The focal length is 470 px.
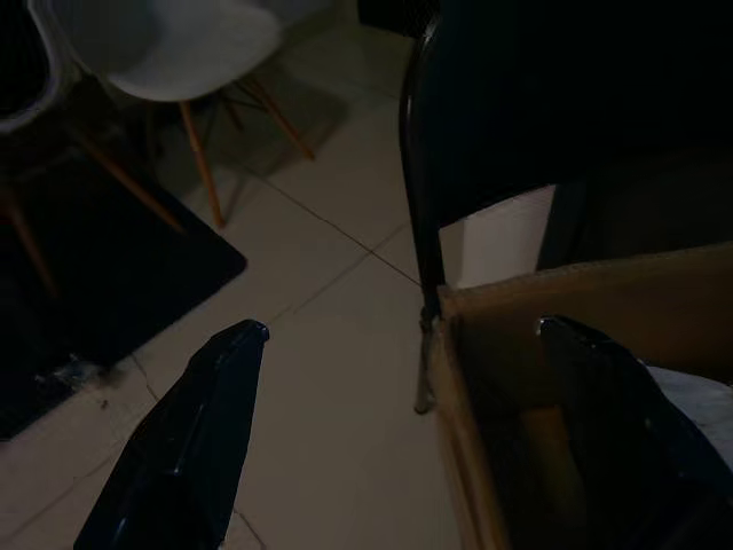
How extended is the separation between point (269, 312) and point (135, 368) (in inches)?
11.58

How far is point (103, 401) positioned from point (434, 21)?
93.0 centimetres

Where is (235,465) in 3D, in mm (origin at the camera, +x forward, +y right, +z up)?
(86, -25, -36)

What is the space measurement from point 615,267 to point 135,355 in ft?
3.169

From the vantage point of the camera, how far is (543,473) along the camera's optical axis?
15.01 inches

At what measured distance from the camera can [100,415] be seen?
2.932 feet

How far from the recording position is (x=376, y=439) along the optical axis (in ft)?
2.667

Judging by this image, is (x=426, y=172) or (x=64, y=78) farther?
(x=64, y=78)

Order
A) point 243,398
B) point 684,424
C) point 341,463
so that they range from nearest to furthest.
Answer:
point 684,424 < point 243,398 < point 341,463

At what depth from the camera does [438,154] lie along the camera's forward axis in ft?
1.174

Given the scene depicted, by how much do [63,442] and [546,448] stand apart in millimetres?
883

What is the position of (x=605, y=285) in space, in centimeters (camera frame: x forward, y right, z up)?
(29.9, 15.2, -0.8)

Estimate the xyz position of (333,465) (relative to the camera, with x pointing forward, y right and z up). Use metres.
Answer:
(0.796, -0.062, -0.330)

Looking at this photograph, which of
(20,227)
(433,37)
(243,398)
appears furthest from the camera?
(20,227)

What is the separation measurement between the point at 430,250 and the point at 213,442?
0.973 ft

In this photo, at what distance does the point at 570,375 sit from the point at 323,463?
0.777m

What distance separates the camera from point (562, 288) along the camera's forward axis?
29.9 cm

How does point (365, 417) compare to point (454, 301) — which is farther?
point (365, 417)

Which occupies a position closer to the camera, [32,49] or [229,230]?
[32,49]

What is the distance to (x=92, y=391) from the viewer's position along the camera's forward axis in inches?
36.85

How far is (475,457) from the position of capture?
8.57 inches

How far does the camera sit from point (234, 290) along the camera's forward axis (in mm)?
1054

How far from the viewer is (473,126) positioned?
35.3 cm
